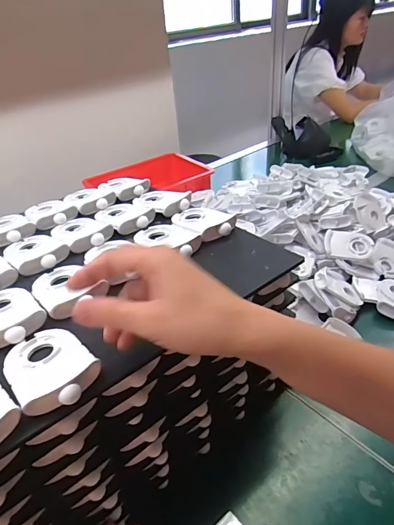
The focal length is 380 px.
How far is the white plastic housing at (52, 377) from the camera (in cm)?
28.8
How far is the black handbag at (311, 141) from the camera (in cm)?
126.6
